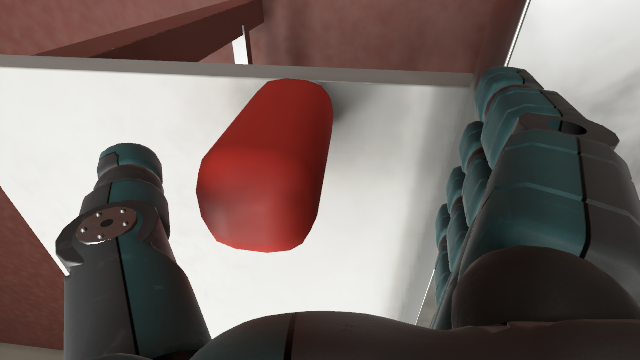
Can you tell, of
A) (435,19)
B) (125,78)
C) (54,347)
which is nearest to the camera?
(125,78)

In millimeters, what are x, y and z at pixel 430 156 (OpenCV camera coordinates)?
(95, -20, 264)

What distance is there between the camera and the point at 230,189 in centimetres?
13.0

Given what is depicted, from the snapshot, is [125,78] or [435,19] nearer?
[125,78]

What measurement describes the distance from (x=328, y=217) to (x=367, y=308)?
0.532ft

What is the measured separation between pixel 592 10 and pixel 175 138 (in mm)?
322

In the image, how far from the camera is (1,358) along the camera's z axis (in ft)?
8.59

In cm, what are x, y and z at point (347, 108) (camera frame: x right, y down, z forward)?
(2.2, -5.8, 24.8)

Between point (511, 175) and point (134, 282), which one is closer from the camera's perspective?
point (511, 175)

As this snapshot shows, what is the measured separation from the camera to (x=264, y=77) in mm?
243

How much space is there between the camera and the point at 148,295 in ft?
0.28

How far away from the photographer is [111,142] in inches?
11.53

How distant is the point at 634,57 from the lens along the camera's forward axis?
20.3 cm

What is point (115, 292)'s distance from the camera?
0.09m

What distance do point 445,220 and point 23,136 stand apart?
388 mm

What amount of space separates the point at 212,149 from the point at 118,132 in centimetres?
20.0

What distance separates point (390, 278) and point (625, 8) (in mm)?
299

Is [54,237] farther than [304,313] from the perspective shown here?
Yes

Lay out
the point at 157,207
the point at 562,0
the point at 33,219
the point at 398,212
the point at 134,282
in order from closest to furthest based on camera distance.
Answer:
1. the point at 134,282
2. the point at 157,207
3. the point at 562,0
4. the point at 398,212
5. the point at 33,219

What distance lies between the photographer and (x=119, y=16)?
1039 mm

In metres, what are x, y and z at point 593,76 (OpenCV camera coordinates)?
(0.188, -0.071, 0.212)

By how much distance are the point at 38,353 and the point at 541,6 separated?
3.90m

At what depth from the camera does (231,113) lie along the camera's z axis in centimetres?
26.2
